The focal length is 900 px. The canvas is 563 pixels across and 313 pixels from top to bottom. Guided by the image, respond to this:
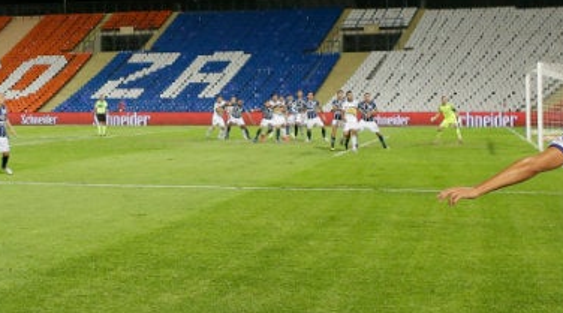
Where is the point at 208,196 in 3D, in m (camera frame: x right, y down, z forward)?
(-1.28, 0.71, 15.91)

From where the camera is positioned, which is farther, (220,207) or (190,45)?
(190,45)

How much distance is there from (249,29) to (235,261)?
58394 millimetres

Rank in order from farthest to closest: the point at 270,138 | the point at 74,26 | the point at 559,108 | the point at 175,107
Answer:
1. the point at 74,26
2. the point at 175,107
3. the point at 559,108
4. the point at 270,138

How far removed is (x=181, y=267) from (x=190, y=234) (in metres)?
2.21

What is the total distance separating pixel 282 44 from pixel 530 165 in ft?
196

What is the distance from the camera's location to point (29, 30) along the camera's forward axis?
69.6 meters

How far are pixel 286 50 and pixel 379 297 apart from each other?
56276mm

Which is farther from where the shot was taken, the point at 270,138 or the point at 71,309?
the point at 270,138

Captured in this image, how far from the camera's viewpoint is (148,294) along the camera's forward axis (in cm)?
813

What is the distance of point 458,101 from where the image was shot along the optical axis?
5514 cm

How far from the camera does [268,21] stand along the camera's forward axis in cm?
6772

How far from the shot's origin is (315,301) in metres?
7.93

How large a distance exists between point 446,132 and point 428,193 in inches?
1105

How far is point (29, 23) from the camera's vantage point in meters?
70.5

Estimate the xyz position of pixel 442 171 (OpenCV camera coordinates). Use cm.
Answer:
(369, 32, 2150)

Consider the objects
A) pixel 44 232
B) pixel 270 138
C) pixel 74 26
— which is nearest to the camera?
pixel 44 232

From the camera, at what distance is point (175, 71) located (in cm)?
6237

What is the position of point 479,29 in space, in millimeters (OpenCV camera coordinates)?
(13369, -8690, 62592)

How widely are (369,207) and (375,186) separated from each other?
332cm

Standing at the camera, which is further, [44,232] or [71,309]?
[44,232]

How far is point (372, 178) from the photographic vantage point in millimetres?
19336

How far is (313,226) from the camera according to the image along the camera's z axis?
40.6 ft
